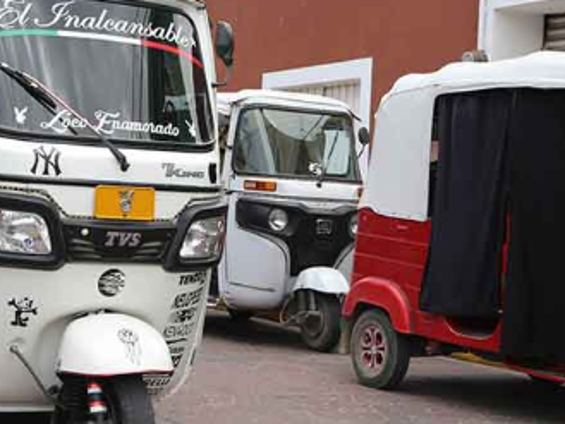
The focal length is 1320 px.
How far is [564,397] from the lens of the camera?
9344 mm

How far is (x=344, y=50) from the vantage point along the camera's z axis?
15.8 m

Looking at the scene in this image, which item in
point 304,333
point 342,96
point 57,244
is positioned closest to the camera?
point 57,244

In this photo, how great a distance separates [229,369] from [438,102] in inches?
93.7

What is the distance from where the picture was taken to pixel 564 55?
8.06 metres

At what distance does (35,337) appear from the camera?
5.39m

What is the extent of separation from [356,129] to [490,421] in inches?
162

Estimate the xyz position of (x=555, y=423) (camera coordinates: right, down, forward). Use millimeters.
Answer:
(1625, 1260, 8142)

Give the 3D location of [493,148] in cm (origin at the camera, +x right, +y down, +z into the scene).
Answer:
(130, -40, 826)

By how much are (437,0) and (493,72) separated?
6130 millimetres

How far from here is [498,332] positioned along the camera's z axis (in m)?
8.26

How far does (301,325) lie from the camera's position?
35.9 feet

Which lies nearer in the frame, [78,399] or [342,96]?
[78,399]

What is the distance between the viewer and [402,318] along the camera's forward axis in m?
8.80

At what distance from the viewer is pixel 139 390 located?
5.23 meters

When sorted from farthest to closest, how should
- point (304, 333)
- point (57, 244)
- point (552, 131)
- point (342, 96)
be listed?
point (342, 96) → point (304, 333) → point (552, 131) → point (57, 244)

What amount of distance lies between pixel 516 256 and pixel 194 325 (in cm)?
278

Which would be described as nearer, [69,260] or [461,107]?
[69,260]

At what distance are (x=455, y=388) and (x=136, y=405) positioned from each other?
179 inches

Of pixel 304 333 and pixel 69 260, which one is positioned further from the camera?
pixel 304 333

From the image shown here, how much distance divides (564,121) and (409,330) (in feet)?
5.79

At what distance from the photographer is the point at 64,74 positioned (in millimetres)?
5572

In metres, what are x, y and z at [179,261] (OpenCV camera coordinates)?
(-0.45, 0.22, 5.68)
